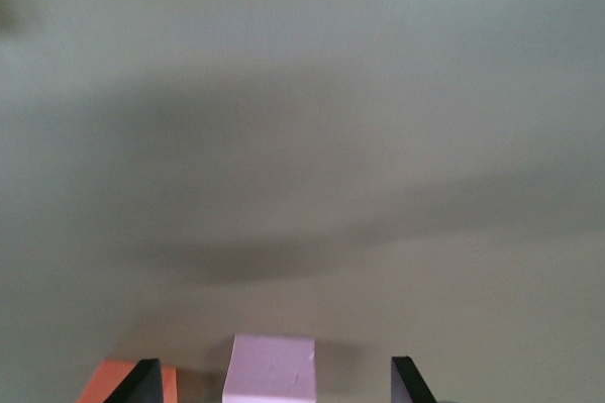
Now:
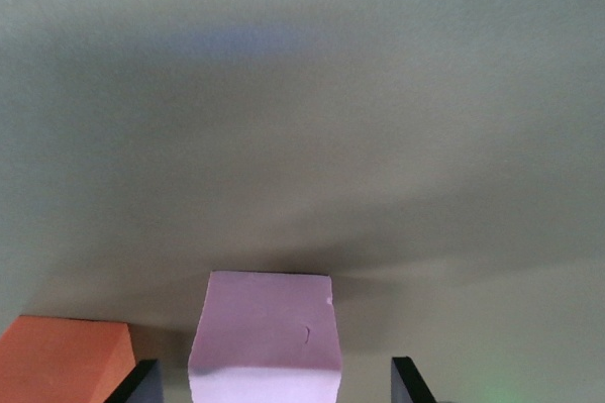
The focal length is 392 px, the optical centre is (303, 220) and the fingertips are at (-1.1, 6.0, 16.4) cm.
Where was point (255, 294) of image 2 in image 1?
[264, 350]
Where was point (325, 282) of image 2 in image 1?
[310, 343]
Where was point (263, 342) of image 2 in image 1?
[268, 381]
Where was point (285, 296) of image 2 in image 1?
[283, 352]
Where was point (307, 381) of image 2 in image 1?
out of view
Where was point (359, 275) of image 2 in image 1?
[334, 338]
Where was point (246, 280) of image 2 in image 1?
[259, 340]
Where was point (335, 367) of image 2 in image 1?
[312, 398]
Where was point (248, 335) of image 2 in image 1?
[258, 377]
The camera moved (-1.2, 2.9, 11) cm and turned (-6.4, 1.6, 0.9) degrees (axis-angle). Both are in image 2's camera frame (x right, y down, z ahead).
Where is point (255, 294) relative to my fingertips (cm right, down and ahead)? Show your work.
Match in image 1: (264, 350)
Lens distortion: small, but the shift is too small to rely on once the turn is undone
Estimated depth ≈ 18.7 cm
Right of the camera = (x - centre x) * depth / focal length = (255 - 303) * 18.7 / 392 = -2.3 cm
Down from the camera = (y - centre y) * depth / focal length = (294 - 220) * 18.7 / 392 = 3.5 cm
From the fingertips = (right, down, depth) - fingertips = (-2.3, 3.5, 18.7) - (-1.1, 6.0, 16.4) = (-1.2, -2.5, 2.3) cm
If I closed now, would that point be between the fingertips? no
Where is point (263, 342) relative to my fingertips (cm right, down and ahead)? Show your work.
Match in image 1: (268, 381)
Lens distortion: small
With the camera's turn undone = (268, 381) rotated by (6.4, -1.6, -0.9) degrees = (261, 333)
Disparity in y = 333 - 342 = -9 px, too small to triangulate
Estimated depth ≈ 16.2 cm
Right of the camera = (x - centre x) * depth / focal length = (263 - 303) * 16.2 / 392 = -1.7 cm
Down from the camera = (y - centre y) * depth / focal length = (342 - 220) * 16.2 / 392 = 5.0 cm
From the fingertips = (right, down, depth) - fingertips = (-1.7, 5.0, 16.2) - (-1.1, 6.0, 16.4) = (-0.6, -1.0, -0.2) cm
If I closed now, would that point be between the fingertips? yes
